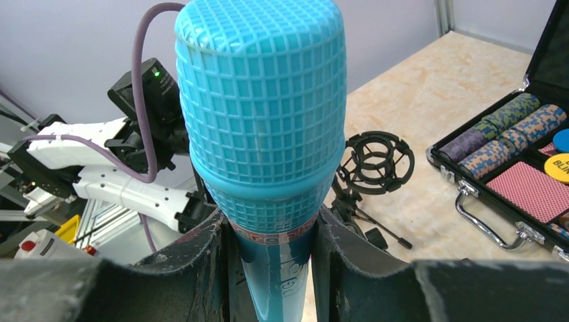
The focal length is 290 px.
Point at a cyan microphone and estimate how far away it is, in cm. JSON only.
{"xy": [262, 47], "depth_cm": 5.9}
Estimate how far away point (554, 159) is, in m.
0.419
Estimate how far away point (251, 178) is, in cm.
7.7
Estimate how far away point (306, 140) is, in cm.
7.2
